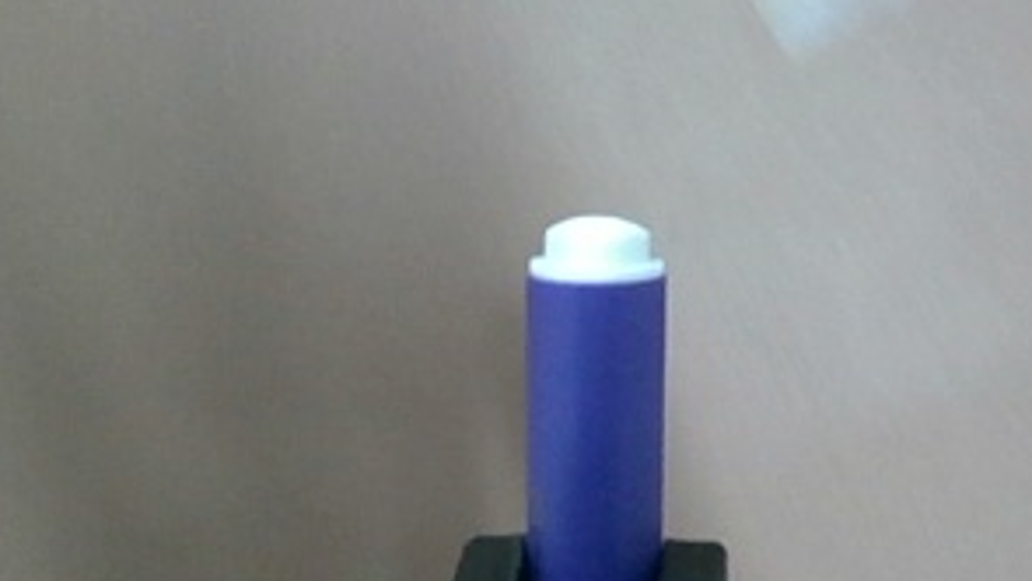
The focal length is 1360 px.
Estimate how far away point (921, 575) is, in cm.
28.0
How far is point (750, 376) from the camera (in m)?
0.280
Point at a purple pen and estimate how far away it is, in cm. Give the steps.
Pixel: (599, 281)
Edges: (533, 577), (655, 577)
Apparent size = 655 − 533 = 122 px
True size ≈ 1.4 cm
Depth = focal length × true size ÷ apparent size = 1360 × 1.4 ÷ 122 = 15.6 cm
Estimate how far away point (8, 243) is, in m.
0.273
